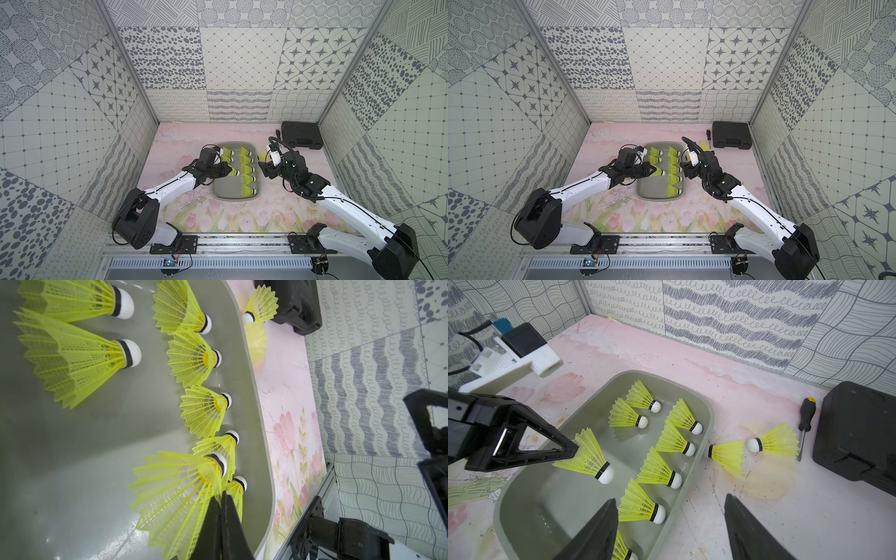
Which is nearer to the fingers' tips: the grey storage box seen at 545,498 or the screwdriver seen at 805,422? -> grey storage box
